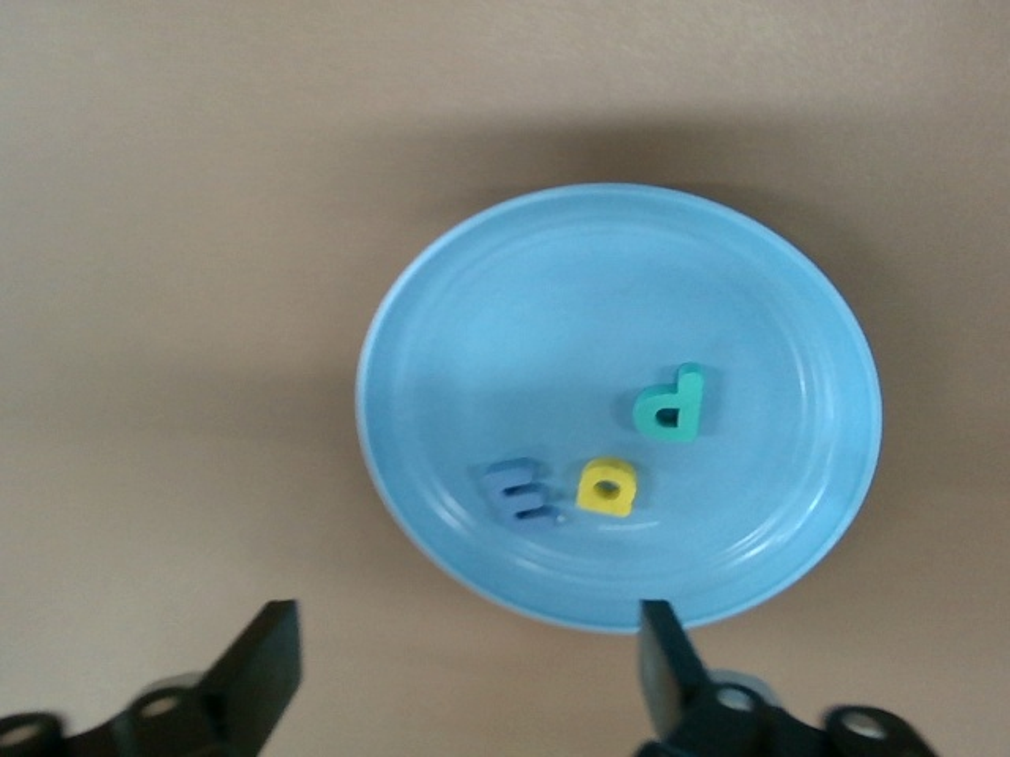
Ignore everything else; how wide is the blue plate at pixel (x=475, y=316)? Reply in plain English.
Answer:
Approximately 7.6 inches.
